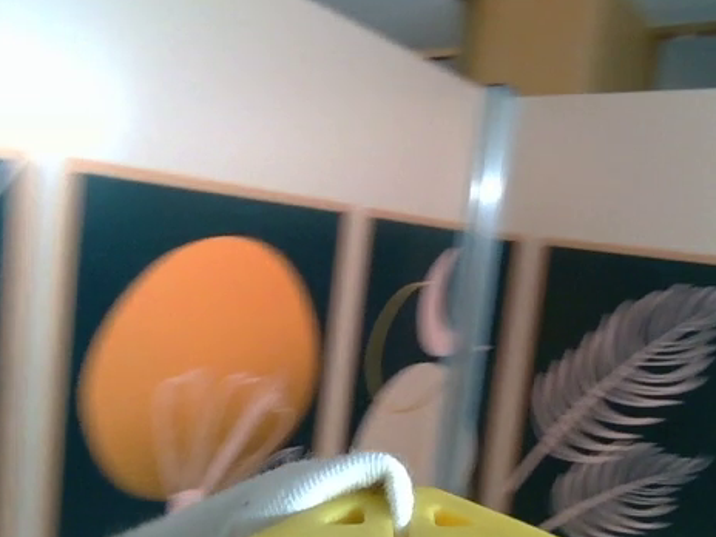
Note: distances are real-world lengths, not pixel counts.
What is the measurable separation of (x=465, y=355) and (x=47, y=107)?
657mm

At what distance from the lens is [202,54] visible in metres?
0.57

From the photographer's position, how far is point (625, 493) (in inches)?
30.50

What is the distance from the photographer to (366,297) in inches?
30.65

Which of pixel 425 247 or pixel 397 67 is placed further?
pixel 425 247

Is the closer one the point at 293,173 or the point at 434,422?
the point at 293,173

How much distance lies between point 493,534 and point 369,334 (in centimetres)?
72.2

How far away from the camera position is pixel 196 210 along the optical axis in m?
0.58

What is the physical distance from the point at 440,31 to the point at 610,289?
9.418 ft

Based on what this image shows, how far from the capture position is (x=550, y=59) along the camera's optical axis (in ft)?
9.76

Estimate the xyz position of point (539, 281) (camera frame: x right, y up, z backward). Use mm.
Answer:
(261, -19, -869)

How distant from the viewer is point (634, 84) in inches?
125.19

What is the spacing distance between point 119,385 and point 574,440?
1.965ft

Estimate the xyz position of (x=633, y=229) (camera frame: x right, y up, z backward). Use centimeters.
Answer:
(36.2, 5.1, -78.7)

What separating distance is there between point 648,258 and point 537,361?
21.0 cm

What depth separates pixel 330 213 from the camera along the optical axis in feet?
2.35

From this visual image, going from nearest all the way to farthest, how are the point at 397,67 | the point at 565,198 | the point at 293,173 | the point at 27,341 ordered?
the point at 27,341
the point at 293,173
the point at 397,67
the point at 565,198

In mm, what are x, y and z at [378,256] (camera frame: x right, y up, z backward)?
(27, 14, -788)

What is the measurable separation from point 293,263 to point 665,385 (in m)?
0.49

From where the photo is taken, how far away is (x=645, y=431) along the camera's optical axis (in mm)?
760

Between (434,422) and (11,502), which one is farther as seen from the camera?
(434,422)

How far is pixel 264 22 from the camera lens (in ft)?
2.02

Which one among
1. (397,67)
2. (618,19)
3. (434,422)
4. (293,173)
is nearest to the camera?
(293,173)
